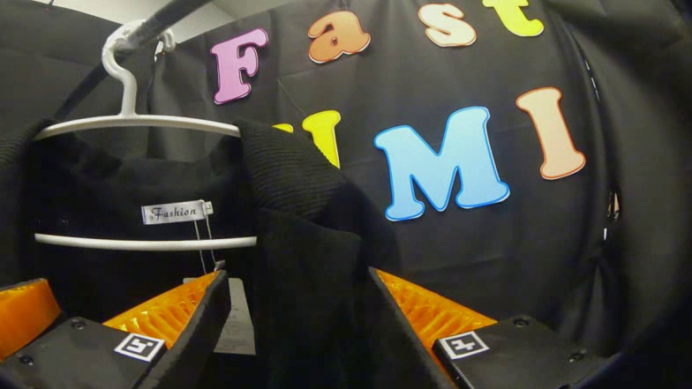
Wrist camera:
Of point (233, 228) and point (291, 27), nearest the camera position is point (233, 228).
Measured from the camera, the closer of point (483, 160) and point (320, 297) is point (320, 297).
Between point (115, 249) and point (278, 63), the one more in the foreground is point (115, 249).
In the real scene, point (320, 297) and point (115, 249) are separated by 13.8 centimeters, point to point.
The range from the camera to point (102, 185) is 15.7 centimeters.
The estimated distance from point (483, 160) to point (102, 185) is 79.2 centimeters.
